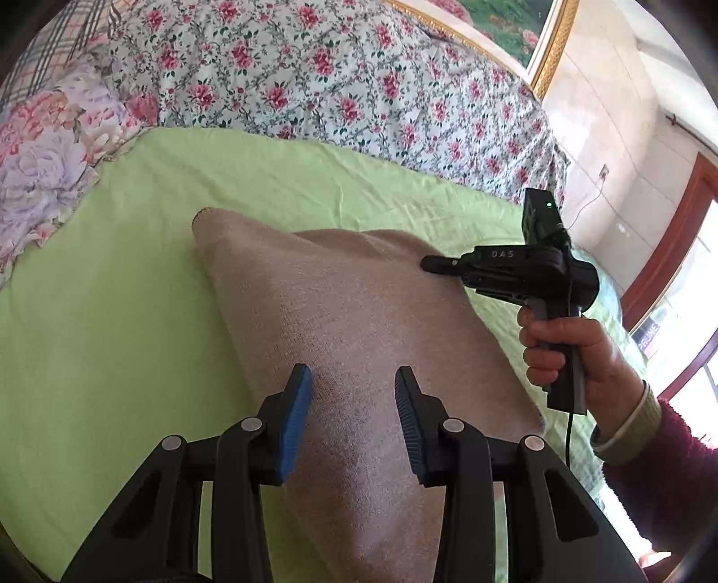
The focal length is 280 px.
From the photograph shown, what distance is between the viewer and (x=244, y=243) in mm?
227

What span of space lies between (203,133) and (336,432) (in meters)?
0.519

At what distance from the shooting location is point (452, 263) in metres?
0.271

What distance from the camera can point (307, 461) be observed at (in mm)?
129

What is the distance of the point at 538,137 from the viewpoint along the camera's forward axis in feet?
2.054

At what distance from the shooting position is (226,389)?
17.9cm

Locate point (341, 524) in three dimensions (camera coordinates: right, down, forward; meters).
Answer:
(-0.007, 0.116, 0.110)

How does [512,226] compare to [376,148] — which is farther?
[512,226]

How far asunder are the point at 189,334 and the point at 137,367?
5.4 centimetres

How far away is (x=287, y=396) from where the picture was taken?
9.4 cm

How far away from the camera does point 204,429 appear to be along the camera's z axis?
0.152m

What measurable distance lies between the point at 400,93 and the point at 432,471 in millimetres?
609

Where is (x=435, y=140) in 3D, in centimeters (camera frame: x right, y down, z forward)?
(19.1, -37.7, 54.9)

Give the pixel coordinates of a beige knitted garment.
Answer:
(359,314)

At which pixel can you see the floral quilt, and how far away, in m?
(314, 76), 0.373 m

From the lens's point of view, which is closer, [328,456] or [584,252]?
[328,456]

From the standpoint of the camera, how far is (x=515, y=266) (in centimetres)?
20.5

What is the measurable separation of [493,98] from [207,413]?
2.807 feet

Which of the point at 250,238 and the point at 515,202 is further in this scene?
the point at 515,202
